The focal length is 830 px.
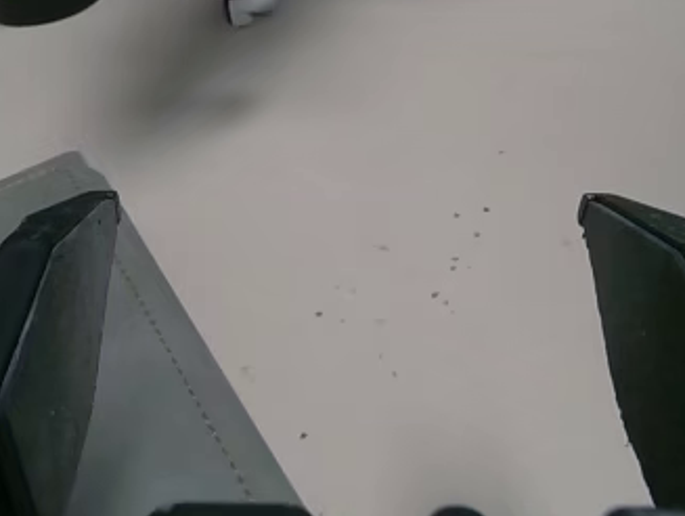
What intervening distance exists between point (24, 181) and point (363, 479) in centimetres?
13.0

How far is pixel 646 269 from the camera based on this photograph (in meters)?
0.10

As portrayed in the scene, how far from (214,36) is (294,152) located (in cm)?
10.1

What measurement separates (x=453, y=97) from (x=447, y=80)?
0.041 feet

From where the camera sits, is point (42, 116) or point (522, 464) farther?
point (42, 116)

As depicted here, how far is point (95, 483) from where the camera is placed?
16.5cm

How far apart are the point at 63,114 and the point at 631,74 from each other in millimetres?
219

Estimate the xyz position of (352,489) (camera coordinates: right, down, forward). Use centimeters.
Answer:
(0.2, 5.1, 19.1)

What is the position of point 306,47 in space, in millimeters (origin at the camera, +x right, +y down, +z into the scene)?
(-15, -90, 342)

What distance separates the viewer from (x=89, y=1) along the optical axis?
1.283 feet

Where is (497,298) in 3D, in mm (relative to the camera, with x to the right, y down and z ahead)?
(42, 10, 229)

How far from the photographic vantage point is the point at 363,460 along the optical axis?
0.20m

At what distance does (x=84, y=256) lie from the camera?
10.8cm

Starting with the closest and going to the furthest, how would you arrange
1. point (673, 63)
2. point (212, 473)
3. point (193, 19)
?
point (212, 473), point (673, 63), point (193, 19)

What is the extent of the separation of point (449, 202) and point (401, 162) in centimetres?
2.7

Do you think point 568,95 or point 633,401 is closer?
point 633,401

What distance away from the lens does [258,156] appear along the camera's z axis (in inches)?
11.33

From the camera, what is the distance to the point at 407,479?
192 millimetres

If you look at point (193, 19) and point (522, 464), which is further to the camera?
point (193, 19)

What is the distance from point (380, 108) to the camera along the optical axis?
0.30m

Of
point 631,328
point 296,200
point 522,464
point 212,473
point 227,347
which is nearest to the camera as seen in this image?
point 631,328

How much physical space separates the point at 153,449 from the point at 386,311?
3.20 inches

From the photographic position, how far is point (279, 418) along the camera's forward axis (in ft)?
0.68
